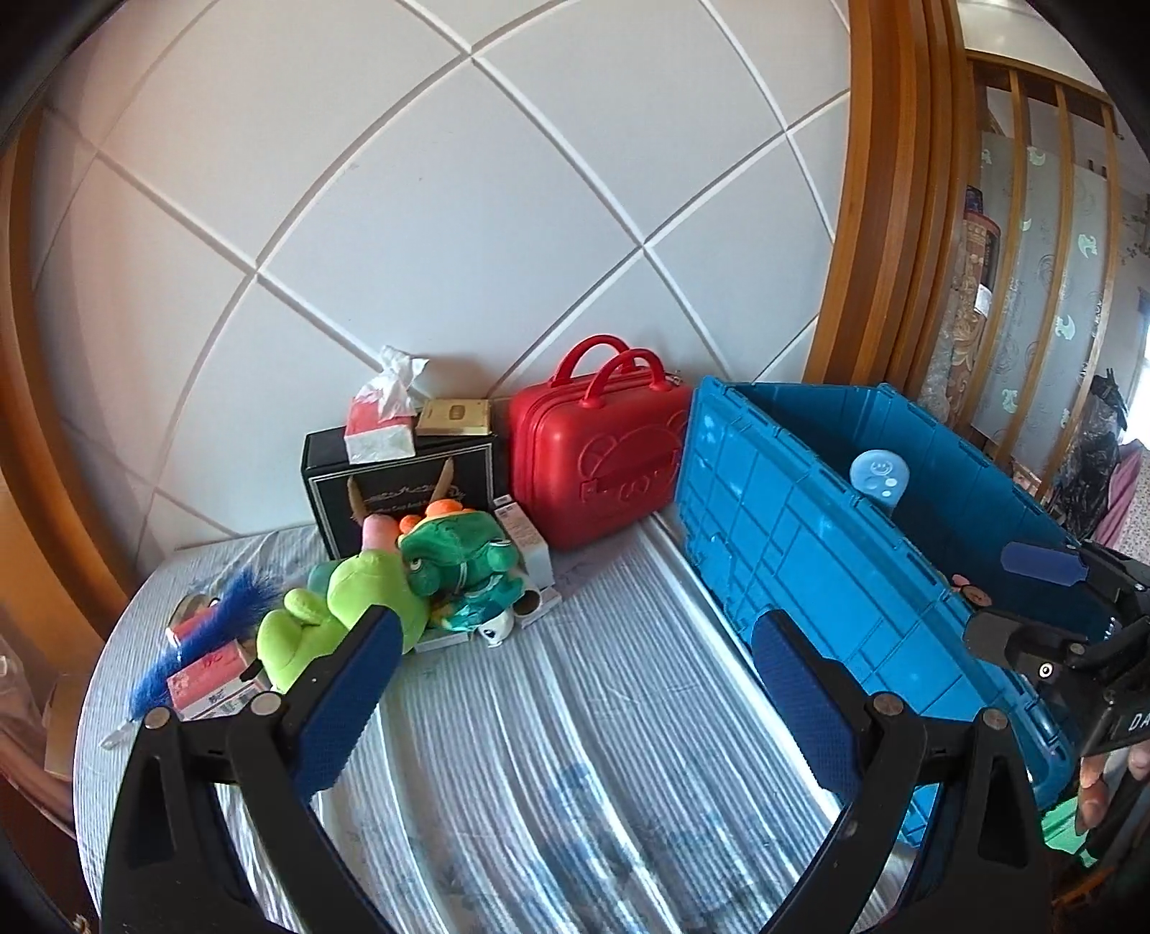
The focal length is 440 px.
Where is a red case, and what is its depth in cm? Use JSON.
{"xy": [597, 460], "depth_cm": 58.4}
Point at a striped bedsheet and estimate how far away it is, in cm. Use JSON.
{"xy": [576, 755], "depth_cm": 41.3}
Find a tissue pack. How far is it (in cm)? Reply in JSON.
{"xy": [382, 424], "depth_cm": 49.5}
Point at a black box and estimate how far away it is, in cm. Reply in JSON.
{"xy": [403, 489], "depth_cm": 57.3}
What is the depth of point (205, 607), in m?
0.408
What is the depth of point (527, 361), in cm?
68.4
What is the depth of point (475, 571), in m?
0.481
